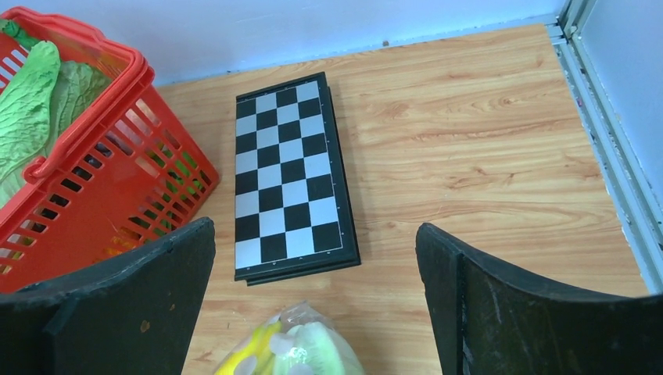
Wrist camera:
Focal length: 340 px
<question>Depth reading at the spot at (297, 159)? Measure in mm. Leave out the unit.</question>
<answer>485</answer>
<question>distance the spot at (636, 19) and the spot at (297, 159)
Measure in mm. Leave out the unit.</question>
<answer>475</answer>
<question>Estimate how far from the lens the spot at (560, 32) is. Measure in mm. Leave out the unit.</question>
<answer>543</answer>
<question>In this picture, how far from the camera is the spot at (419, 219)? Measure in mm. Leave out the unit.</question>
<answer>441</answer>
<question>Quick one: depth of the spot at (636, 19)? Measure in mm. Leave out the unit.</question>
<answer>426</answer>
